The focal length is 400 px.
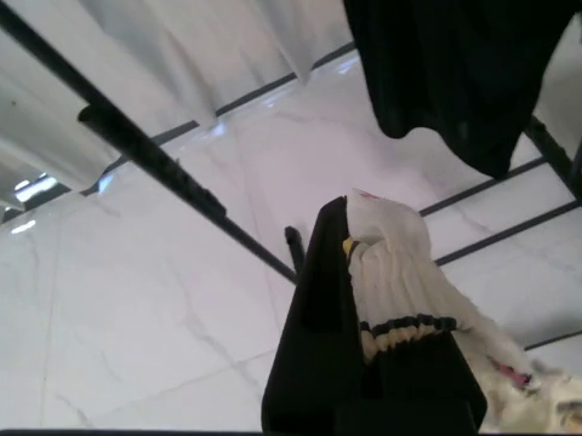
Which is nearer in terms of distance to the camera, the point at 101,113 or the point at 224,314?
the point at 101,113

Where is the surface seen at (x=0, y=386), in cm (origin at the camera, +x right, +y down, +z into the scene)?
(-94.3, 55.1, 131.5)

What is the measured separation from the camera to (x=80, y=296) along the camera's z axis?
4.467 feet

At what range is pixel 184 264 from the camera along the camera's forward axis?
125.4 cm

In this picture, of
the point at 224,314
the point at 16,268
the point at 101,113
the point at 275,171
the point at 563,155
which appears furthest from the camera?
the point at 16,268

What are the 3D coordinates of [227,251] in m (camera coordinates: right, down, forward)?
(-0.193, 0.103, 1.213)

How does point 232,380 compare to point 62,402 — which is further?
point 62,402

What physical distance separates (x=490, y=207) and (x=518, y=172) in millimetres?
121

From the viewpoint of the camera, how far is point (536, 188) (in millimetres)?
941

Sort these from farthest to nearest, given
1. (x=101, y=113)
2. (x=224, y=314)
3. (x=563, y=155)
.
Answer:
(x=224, y=314)
(x=563, y=155)
(x=101, y=113)

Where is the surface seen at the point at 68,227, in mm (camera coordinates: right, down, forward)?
(-851, 35, 1545)

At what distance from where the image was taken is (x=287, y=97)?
141.7 centimetres

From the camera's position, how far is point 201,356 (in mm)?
1083

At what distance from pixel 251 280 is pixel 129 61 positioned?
789mm

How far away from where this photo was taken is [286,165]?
1.280 metres

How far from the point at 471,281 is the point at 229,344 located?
644 millimetres

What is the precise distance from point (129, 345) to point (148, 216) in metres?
0.447

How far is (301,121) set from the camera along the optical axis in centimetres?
133.9

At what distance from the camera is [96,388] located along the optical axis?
3.827ft

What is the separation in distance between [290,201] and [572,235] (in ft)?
2.446

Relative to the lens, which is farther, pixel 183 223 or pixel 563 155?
pixel 183 223

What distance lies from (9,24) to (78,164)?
48.96 inches

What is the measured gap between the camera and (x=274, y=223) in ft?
3.917
